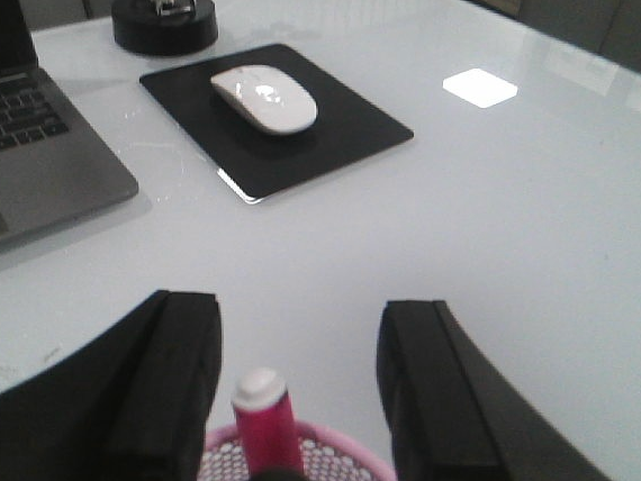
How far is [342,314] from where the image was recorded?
325mm

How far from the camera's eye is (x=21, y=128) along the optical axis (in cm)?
41.5

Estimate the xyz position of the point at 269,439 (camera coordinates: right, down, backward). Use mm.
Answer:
(-13, 52, -148)

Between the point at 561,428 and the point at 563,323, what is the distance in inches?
2.75

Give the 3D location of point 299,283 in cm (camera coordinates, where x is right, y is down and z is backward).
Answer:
(-1.3, 2.6, -33.9)

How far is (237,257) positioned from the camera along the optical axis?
35.1cm

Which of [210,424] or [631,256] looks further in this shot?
[631,256]

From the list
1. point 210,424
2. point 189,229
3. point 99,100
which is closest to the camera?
point 210,424

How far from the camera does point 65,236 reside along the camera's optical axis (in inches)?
13.86

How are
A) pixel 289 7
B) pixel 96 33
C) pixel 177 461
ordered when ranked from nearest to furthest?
pixel 177 461 < pixel 96 33 < pixel 289 7

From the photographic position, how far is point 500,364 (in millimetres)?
308

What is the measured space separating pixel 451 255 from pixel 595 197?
142 millimetres

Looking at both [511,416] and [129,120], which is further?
[129,120]

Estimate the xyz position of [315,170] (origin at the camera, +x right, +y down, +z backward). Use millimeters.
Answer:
(-4, -54, -420)

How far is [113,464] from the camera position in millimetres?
75

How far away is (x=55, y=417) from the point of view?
71 millimetres

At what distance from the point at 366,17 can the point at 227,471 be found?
59.9 cm

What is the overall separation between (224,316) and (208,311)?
21.6 cm

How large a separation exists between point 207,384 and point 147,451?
0.027 m

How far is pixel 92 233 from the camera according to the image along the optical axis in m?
0.357

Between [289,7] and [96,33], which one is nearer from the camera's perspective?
[96,33]

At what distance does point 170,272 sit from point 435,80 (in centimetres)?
34.6

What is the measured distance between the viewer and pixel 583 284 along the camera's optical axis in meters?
0.357
